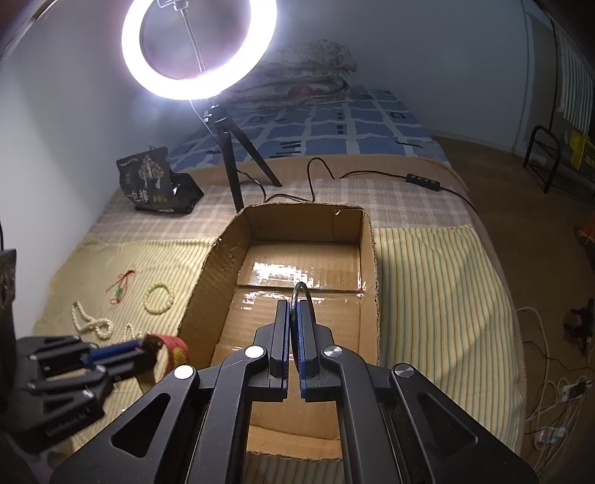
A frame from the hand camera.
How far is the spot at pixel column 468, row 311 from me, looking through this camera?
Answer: 20.1 cm
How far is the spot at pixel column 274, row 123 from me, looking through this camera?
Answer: 77.0 cm
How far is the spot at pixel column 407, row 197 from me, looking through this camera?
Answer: 35.2 cm
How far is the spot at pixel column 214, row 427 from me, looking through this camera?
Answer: 4.3 cm
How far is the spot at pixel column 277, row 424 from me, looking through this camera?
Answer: 16.7 cm
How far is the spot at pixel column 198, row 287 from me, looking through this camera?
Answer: 22.2 cm
